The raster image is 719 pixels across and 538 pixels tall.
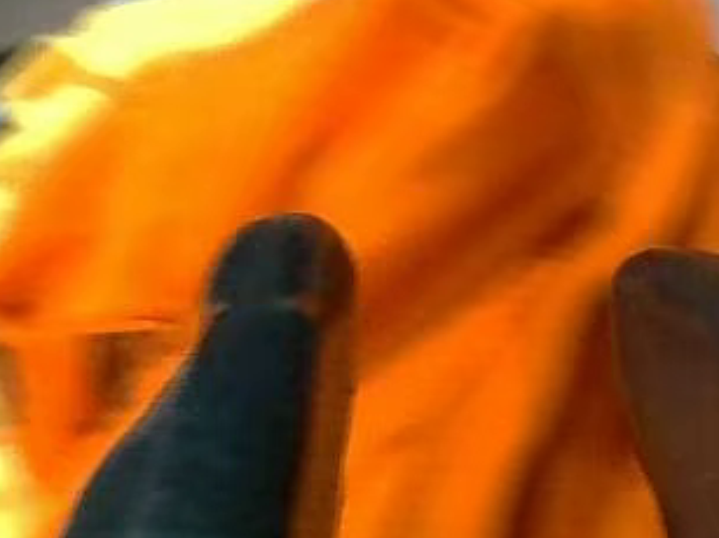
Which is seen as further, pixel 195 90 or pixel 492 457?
pixel 195 90

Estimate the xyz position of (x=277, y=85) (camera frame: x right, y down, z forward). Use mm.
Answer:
(-18, -39, 201)

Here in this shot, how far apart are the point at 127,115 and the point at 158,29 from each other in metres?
0.128

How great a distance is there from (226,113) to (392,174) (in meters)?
0.066

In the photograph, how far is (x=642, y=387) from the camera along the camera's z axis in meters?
0.101

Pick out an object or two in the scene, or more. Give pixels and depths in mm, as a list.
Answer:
- orange garment [495,115]: 149 mm

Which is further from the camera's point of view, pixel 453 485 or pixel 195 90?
pixel 195 90

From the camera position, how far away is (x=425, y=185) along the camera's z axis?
153 millimetres

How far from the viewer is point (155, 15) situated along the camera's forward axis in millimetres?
366

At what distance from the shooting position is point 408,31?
184mm

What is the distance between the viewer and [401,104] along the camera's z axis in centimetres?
17.1

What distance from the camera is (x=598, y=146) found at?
0.148m

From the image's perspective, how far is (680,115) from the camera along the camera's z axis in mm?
141

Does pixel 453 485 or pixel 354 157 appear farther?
pixel 354 157

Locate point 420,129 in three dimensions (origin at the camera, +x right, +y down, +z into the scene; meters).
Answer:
(0.010, -0.023, 0.155)

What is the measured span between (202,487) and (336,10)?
0.514 feet

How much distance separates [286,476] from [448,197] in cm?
9.4

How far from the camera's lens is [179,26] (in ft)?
1.151
